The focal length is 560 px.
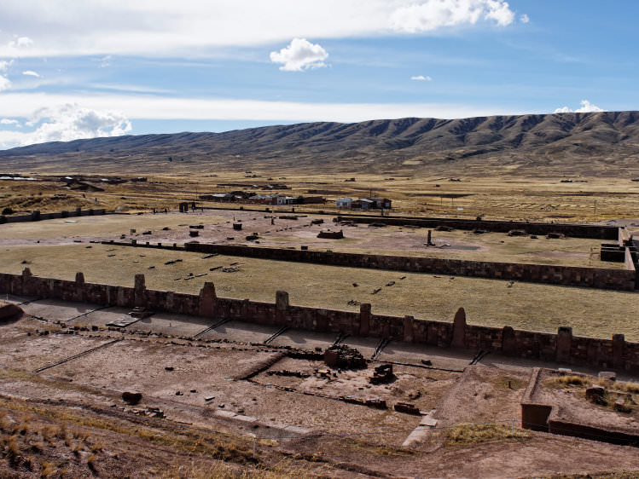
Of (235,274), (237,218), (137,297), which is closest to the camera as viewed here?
(137,297)

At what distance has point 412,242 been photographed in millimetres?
53404

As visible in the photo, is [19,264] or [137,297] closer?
[137,297]

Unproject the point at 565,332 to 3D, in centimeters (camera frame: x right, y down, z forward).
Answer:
(933, 355, 2128)

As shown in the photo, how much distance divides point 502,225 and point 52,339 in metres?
48.4

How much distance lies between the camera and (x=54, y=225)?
6534cm

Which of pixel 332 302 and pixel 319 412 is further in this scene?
pixel 332 302

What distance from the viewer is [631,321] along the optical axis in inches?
1076

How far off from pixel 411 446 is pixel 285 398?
208 inches

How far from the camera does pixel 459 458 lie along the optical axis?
1337cm

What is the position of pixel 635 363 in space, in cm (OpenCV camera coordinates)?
(1174, 462, 2078)

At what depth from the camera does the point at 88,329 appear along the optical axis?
26238mm

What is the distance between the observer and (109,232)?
59742 millimetres

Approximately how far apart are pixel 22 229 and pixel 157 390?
4993 centimetres

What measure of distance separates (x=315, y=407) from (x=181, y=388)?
4921mm

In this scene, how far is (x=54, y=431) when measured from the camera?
13.2 m

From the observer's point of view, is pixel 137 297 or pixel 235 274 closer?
pixel 137 297

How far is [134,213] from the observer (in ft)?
263

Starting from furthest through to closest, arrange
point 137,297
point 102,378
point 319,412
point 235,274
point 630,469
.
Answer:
point 235,274
point 137,297
point 102,378
point 319,412
point 630,469

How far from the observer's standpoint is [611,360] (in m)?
21.0

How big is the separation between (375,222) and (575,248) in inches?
967

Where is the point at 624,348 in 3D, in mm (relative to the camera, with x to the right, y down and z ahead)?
(11349, 4043, 20772)

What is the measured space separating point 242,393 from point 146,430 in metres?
4.75
